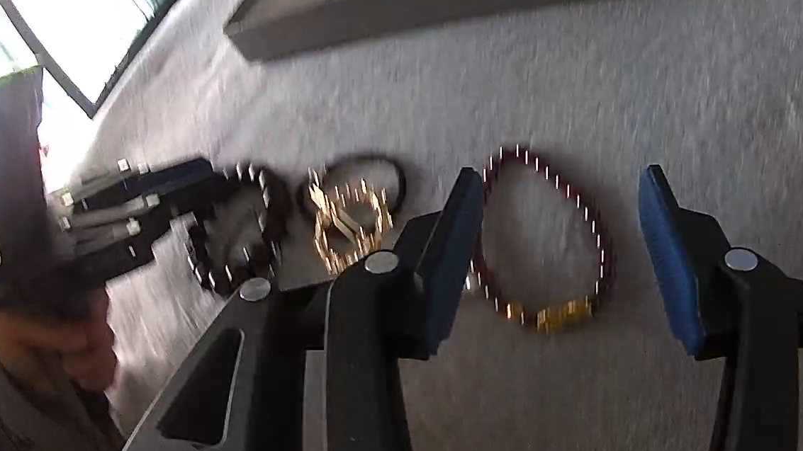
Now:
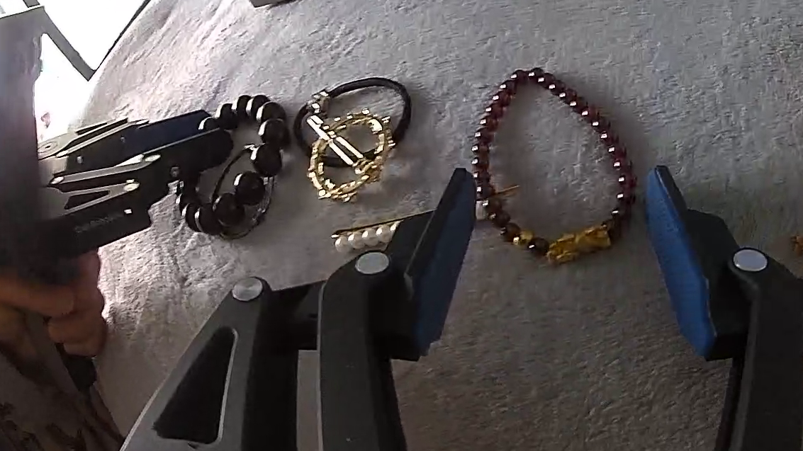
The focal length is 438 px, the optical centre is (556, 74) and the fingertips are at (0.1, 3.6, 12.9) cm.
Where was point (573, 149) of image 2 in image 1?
[558, 227]
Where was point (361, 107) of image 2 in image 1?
[358, 179]
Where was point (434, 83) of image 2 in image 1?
[426, 157]
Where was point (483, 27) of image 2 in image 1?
[470, 98]
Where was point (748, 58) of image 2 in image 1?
[725, 129]
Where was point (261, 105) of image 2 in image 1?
[261, 171]
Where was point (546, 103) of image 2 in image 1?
[532, 179]
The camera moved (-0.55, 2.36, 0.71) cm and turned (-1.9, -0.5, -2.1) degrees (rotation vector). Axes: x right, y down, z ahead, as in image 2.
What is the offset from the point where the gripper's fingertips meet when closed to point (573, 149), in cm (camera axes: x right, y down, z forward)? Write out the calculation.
In image 1: (558, 227)
Lens distortion: too large to triangulate
Depth by eye ~ 14.0 cm
Right of the camera = (x - centre x) * depth / focal length = (573 - 556) * 14.0 / 438 = 0.5 cm
Down from the camera = (y - centre y) * depth / focal length = (149 - 74) * 14.0 / 438 = 2.4 cm
Offset = (right, down, depth) - fingertips = (0.5, 2.4, 14.0) - (0.1, 3.6, 12.9) = (0.4, -1.2, 1.1) cm
Is that point where the fingertips would close? maybe
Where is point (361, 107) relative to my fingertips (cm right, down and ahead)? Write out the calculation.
In image 1: (358, 179)
Lens distortion: too large to triangulate
Depth by eye ~ 17.4 cm
Right of the camera ~ -8.3 cm
Down from the camera ~ 1.4 cm
Offset = (right, down, depth) - fingertips = (-8.3, 1.4, 17.4) - (0.1, 3.6, 12.9) = (-8.4, -2.2, 4.5) cm
Is that point where the fingertips would close? no
